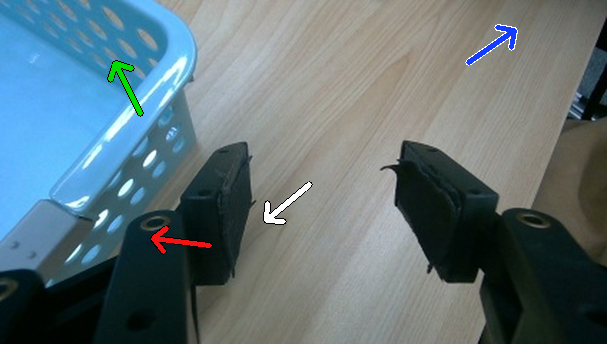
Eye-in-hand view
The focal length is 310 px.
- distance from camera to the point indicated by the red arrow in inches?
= 2.6
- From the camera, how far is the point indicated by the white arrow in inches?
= 6.7
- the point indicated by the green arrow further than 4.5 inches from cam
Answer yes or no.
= Yes
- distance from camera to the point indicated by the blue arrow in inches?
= 9.6
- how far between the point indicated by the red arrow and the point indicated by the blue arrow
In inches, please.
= 11.6
